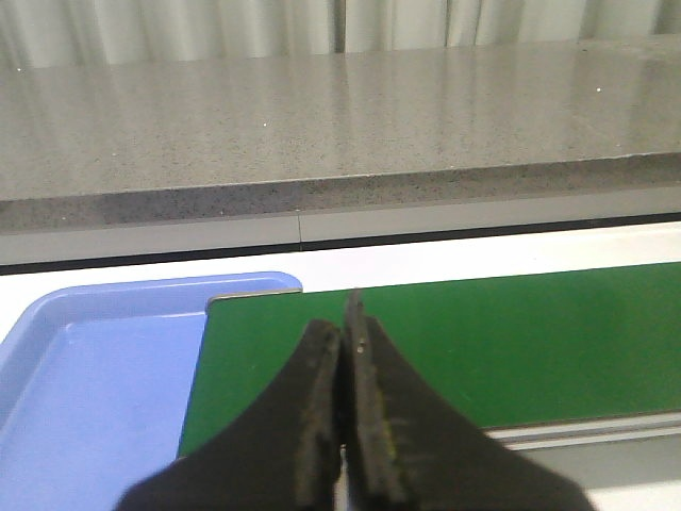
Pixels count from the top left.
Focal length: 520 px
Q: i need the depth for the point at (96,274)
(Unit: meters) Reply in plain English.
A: In camera coordinates, the point at (96,274) has a depth of 0.585 meters.
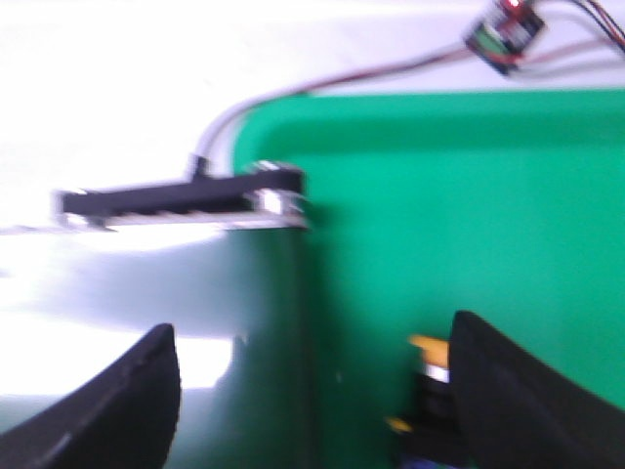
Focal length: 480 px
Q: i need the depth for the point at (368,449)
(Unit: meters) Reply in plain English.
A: In camera coordinates, the point at (368,449) has a depth of 0.229 meters.
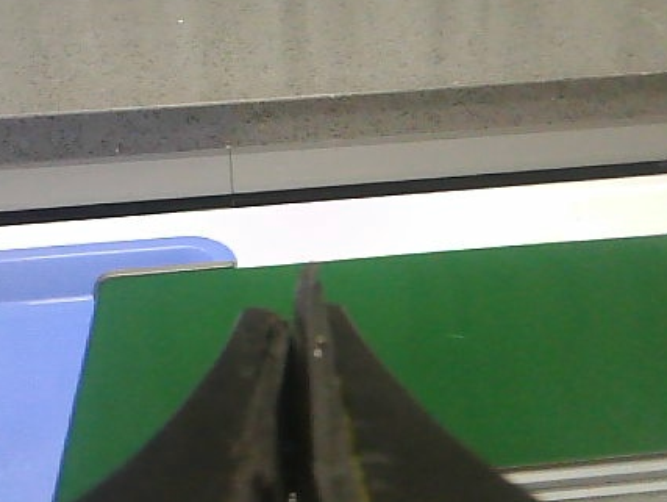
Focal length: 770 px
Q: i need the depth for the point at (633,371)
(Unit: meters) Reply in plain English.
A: In camera coordinates, the point at (633,371) has a depth of 0.372 meters.
